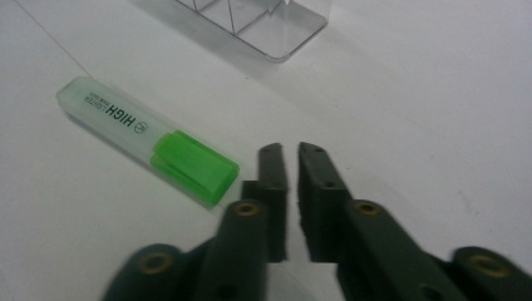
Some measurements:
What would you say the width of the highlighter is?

approximately 2.6 centimetres

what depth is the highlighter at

approximately 14.2 centimetres

